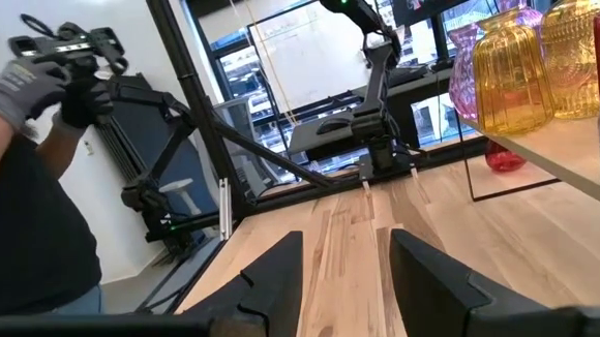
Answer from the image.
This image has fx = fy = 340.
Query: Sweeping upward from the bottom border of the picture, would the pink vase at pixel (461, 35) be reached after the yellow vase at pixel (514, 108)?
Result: Yes.
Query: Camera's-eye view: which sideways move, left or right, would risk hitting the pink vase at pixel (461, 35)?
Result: Right.
